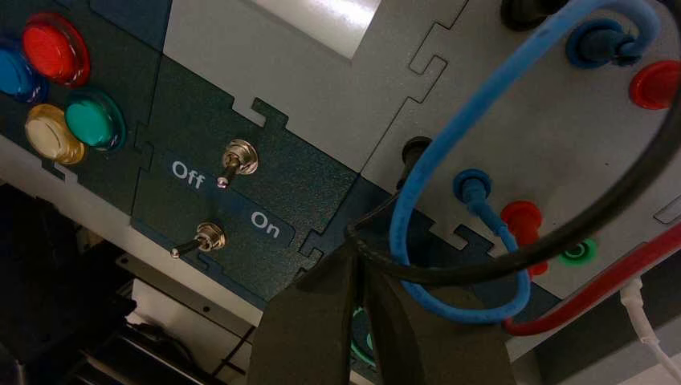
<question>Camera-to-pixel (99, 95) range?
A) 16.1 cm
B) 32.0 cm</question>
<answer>A</answer>
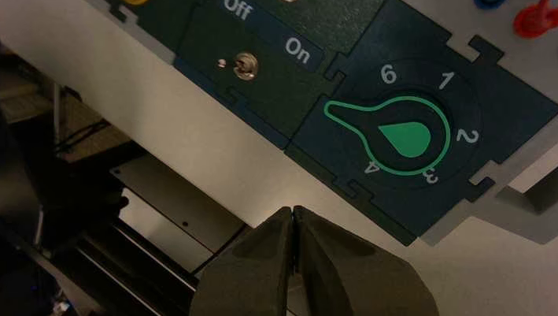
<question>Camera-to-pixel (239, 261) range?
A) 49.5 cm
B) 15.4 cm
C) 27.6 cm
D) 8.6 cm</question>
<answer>D</answer>
